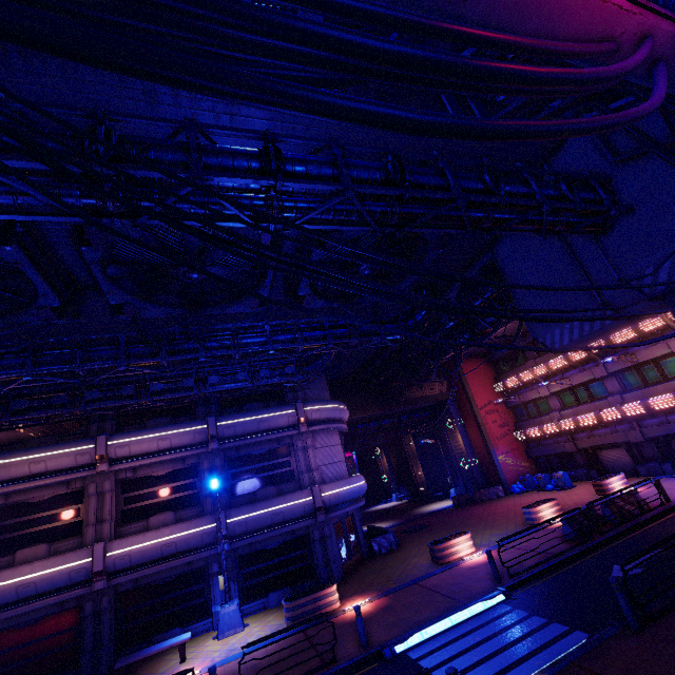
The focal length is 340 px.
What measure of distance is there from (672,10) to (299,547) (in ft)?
69.1

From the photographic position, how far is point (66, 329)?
13383 millimetres

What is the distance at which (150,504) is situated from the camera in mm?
16656

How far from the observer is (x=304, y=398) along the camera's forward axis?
20812mm

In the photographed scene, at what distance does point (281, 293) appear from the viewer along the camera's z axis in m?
14.7

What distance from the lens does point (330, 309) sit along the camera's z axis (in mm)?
17250

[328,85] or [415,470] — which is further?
[415,470]

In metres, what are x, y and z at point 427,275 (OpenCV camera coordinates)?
(0.78, -0.53, 2.92)

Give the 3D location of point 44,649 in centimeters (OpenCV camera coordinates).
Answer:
(-1181, 1257, 1362)

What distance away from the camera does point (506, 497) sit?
2822 centimetres

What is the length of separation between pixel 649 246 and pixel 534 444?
27.0 m

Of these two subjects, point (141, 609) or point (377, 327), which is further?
point (141, 609)

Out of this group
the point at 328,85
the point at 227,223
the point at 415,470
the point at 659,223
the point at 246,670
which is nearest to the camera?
the point at 328,85

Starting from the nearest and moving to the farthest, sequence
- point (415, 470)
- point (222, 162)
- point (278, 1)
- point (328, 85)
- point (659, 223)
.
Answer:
point (278, 1), point (328, 85), point (222, 162), point (659, 223), point (415, 470)

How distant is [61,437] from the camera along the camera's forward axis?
16.6m

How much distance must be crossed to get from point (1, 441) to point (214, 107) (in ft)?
61.4

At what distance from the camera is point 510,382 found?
3162 centimetres

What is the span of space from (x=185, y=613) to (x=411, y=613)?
10536 mm

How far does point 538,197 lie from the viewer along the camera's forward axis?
7.89m

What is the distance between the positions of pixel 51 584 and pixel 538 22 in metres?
21.4

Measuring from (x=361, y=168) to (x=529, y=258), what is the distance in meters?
10.1

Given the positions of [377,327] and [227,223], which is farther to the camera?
[227,223]

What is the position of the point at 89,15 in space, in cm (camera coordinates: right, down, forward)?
(-113, -147, 154)
